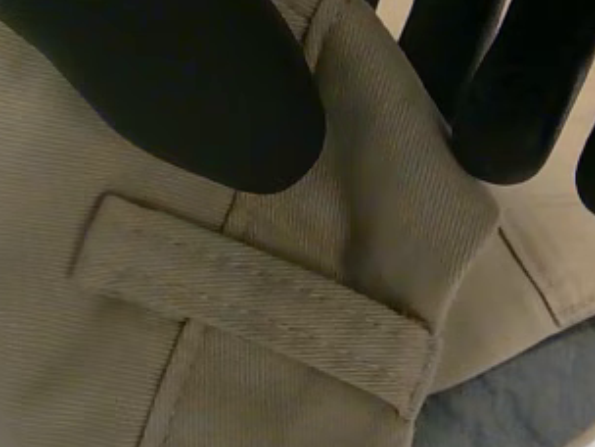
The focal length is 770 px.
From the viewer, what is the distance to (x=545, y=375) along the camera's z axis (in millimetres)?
203

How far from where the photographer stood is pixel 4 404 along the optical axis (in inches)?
4.78

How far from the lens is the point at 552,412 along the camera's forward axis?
7.76 inches

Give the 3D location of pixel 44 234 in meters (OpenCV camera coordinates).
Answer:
(-0.037, 0.002, 0.121)

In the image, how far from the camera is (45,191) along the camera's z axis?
12.0cm

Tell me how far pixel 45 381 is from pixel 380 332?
0.051 metres

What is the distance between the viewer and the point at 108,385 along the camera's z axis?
0.394ft

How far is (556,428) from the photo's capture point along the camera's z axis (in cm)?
19.5

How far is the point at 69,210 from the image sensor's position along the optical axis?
0.120 meters

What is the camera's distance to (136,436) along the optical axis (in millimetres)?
119

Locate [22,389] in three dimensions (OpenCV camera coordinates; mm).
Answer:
(-40, 25, 121)

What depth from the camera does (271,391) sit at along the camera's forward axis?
0.381 ft

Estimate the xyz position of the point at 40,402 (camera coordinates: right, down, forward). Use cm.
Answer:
(-3.8, 2.7, 12.1)
